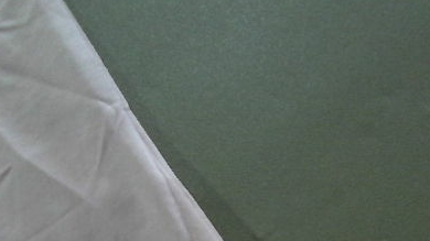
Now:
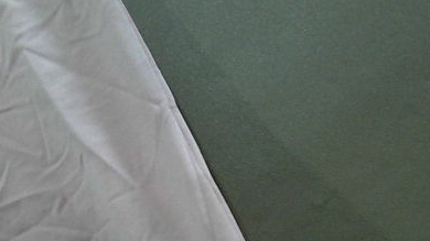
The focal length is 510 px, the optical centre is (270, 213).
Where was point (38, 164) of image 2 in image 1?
out of view
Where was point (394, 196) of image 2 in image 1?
[347, 228]
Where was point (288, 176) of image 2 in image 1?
[226, 203]
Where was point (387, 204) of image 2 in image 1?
[340, 237]
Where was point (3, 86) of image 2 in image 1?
out of view
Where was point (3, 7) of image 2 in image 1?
out of view
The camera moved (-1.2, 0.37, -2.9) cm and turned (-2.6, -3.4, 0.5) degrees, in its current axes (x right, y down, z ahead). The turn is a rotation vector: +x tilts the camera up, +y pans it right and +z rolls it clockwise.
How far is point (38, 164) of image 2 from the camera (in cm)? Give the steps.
Same point in image 1: out of view, so can't triangulate
Depth ≈ 22.2 cm
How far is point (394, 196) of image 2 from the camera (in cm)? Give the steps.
Same point in image 1: (347, 228)
Lens distortion: small
Without the rotation = (347, 228) rotated by (2.6, 3.4, -0.5) degrees = (378, 204)
Parallax in x = 378 − 394 = -16 px
Pixels from centre = 378 − 270 = 108 px
Depth = (focal length × move right − pixels from centre × move ahead) ÷ parallax = (510 × (-1.2) − 108 × (-2.9)) ÷ (-16) = (-612 − (-313.2)) ÷ (-16) = -298.8 ÷ (-16) = 18.7 cm
